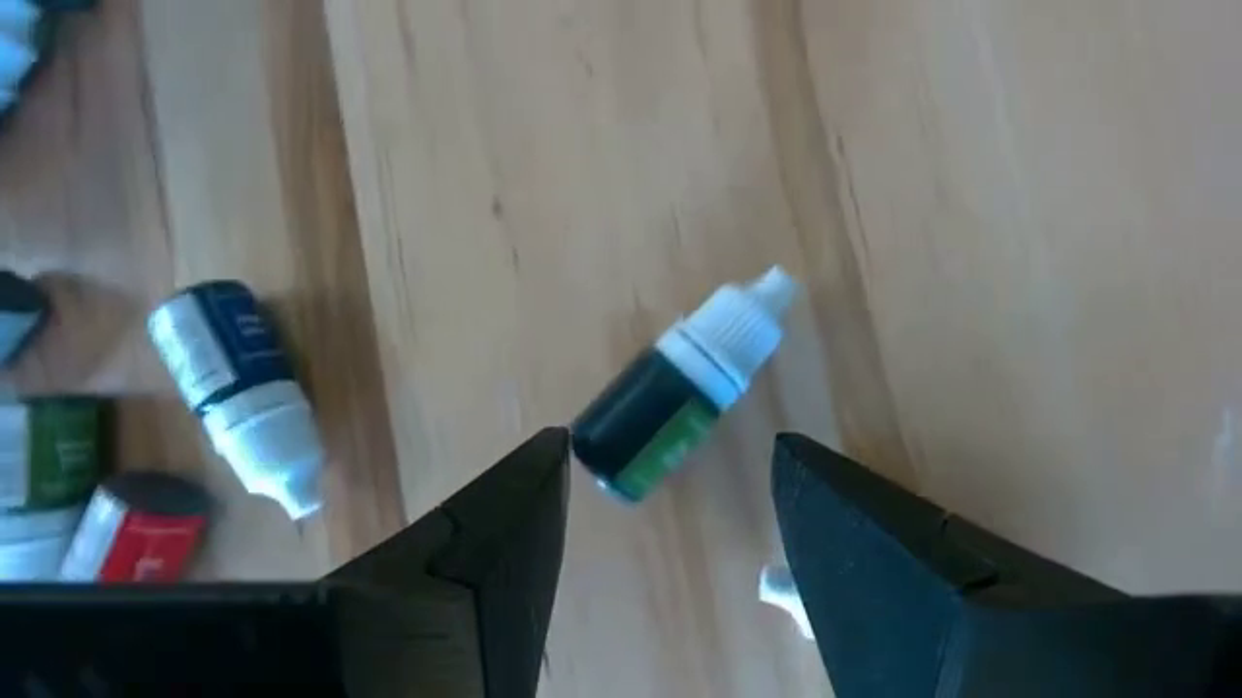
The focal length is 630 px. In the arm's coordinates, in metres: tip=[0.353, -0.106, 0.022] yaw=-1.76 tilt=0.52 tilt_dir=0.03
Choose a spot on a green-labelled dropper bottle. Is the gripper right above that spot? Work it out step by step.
Green-labelled dropper bottle: at (684, 394)
Where the gripper would land: (683, 463)
Gap right in the image ≈ 0.000 m
Gap up in the image ≈ 0.011 m
Image right, in the arm's axes = (cos(yaw), sin(yaw)) = (cos(-1.76), sin(-1.76)) = (-0.188, -0.982)
Image up, in the arm's axes = (-sin(yaw), cos(yaw)) = (0.982, -0.188)
Move = gap right × image right + gap up × image up = 0.000 × (-0.188, -0.982) + 0.011 × (0.982, -0.188) = (0.011, -0.002) m
Goal = tip + move = (0.353, -0.106) + (0.011, -0.002) = (0.364, -0.108) m
Distance to move = √(0.011² + (-0.002)²) = 0.011 m
Lined up (within 0.02 m)? 0.011 < 0.02, so yes
